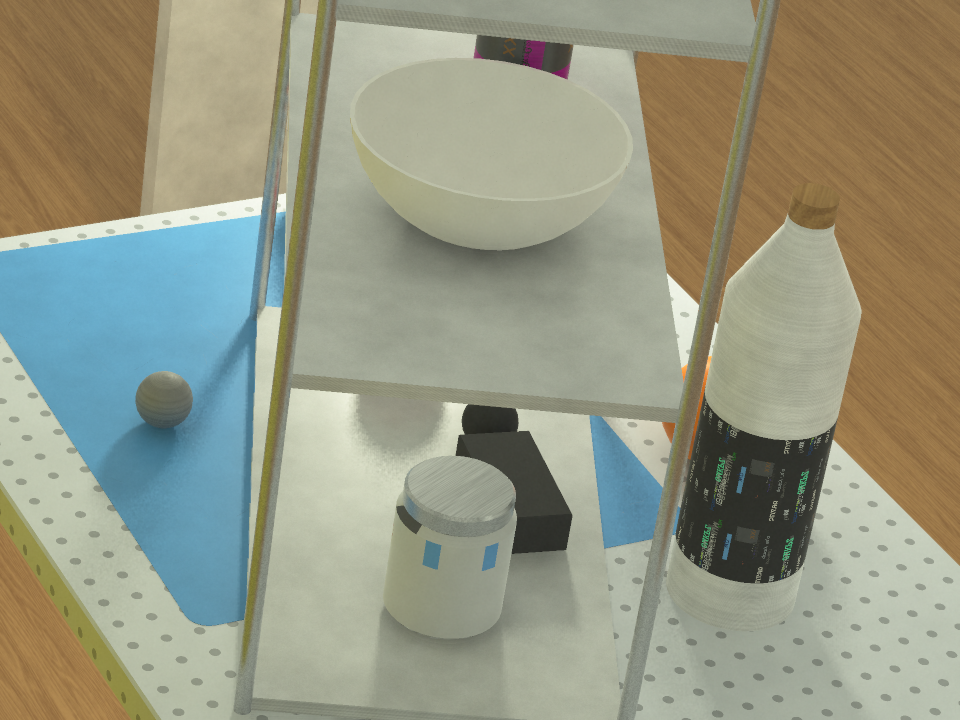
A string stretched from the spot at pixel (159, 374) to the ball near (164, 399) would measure 0.02 meters.
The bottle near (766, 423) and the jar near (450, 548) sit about 0.22 meters from each other.
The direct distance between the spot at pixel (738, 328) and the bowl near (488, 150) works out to 0.20 meters.
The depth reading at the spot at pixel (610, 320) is 2.07 meters.
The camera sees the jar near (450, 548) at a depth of 2.13 meters.
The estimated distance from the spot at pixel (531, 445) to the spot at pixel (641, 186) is 0.22 meters.
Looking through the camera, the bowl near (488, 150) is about 2.19 meters away.
